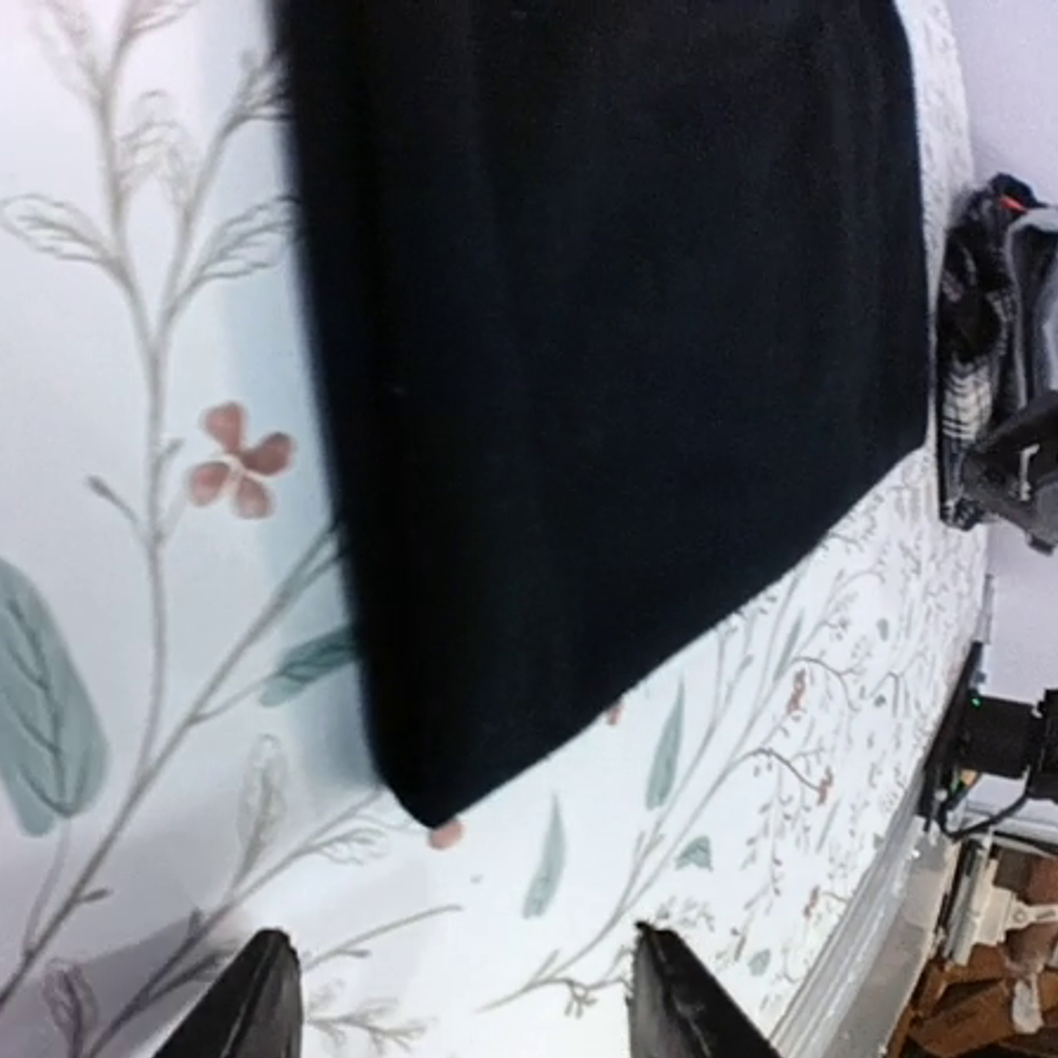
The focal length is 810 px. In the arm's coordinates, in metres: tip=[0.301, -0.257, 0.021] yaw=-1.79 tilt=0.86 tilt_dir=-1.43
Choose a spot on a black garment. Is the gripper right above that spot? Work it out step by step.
Black garment: pixel (615, 230)
Going straight down, the gripper lands at: (344, 892)
Offset right in the picture ≈ 0.057 m
Offset up in the picture ≈ 0.100 m
Picture right, in the arm's axes = (cos(yaw), sin(yaw)) = (cos(-1.79), sin(-1.79)) = (-0.217, -0.976)
Picture up, in the arm's axes = (-sin(yaw), cos(yaw)) = (0.976, -0.217)
Move = offset right * picture right + offset up * picture up = 0.057 * (-0.217, -0.976) + 0.100 * (0.976, -0.217) = (0.085, -0.077) m
Target = tip + move = (0.301, -0.257) + (0.085, -0.077) = (0.386, -0.334) m
Length of the move = sqrt(0.085^2 + (-0.077)^2) = 0.115 m
Lined up (within 0.02 m)? 0.115 >= 0.02, so no
